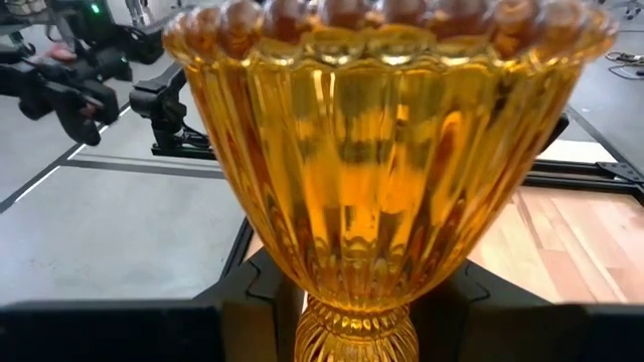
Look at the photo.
Euclidean the spot at pixel x=541, y=196–the spot at pixel x=444, y=61 (millimeters): 725
Euclidean the spot at pixel x=192, y=255–the spot at pixel x=518, y=239 (millimeters): 1388
Euclidean the spot at pixel x=444, y=308–the spot at pixel x=235, y=280 (millimeters): 44
larger camera distance the spot at pixel x=192, y=255 or the spot at pixel x=444, y=308: spot at pixel x=192, y=255
proximity winner the spot at pixel x=235, y=280 vs the spot at pixel x=518, y=239: spot at pixel x=235, y=280
distance from camera to the spot at pixel x=541, y=196 (millimeters): 637
the spot at pixel x=444, y=61 z-depth (millimeters): 47
